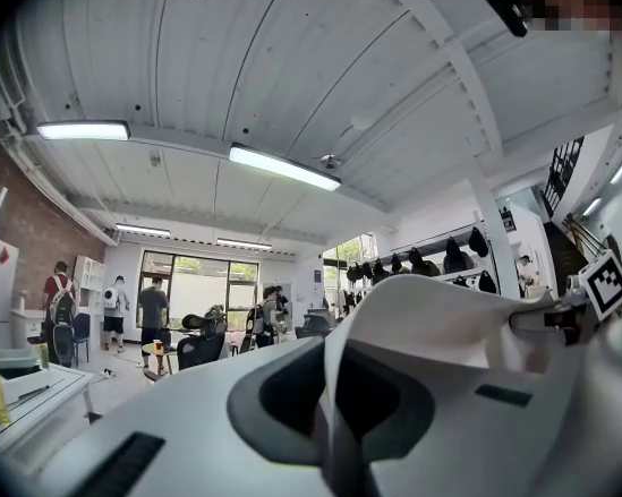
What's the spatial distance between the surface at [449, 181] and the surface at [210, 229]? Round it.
4.2 m
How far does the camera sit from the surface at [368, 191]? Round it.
2.5 m
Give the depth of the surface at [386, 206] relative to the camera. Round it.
2.8 m
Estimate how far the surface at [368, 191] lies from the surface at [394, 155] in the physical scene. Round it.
0.8 m
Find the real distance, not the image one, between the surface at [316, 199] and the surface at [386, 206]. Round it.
1.2 m
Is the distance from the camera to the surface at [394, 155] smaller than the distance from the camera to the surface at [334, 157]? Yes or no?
No
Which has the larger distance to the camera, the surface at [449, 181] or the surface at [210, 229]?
The surface at [210, 229]
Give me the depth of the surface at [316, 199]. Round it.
2.7 m
